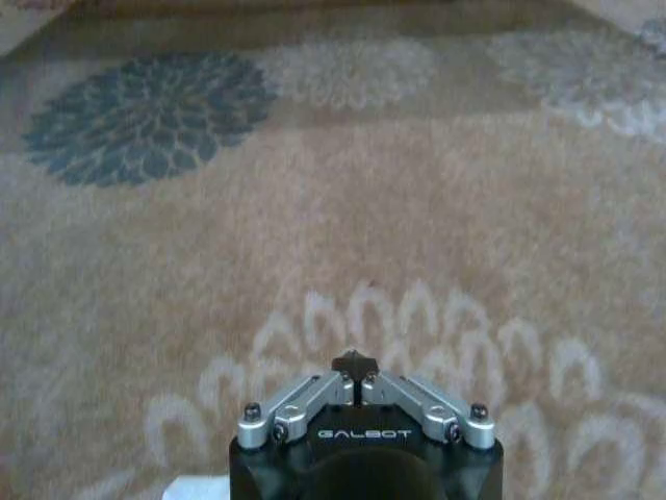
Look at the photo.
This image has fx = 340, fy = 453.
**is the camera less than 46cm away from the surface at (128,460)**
Yes

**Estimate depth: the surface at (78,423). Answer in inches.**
It's 9.3in away.

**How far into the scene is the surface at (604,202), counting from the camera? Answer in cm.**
Its depth is about 36.5cm.

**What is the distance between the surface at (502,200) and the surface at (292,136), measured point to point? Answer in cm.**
It comes to 26.8cm.

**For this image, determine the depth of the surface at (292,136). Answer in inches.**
The camera is 18.0in from the surface at (292,136).

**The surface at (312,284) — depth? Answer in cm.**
Roughly 30.6cm from the viewpoint.

